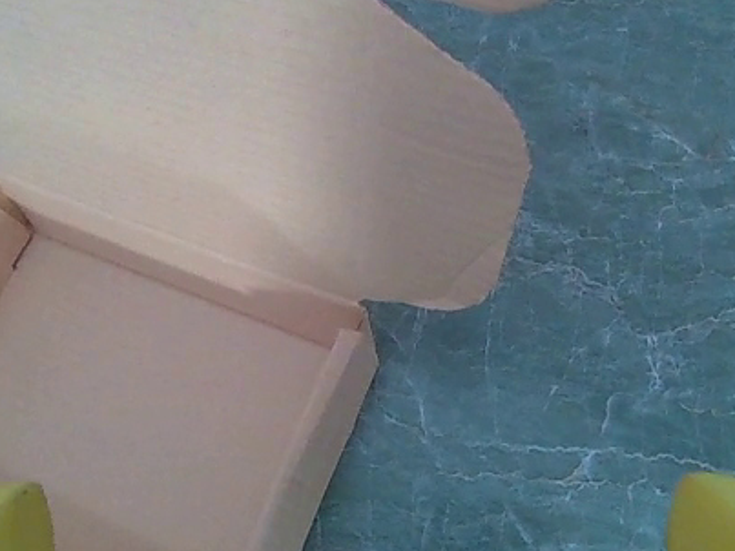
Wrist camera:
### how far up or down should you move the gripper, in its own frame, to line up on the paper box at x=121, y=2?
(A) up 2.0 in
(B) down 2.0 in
(A) up 2.0 in

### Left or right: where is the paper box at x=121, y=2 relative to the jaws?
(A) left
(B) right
(A) left

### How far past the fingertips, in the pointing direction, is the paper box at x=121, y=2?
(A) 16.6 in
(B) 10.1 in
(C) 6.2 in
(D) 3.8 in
(D) 3.8 in

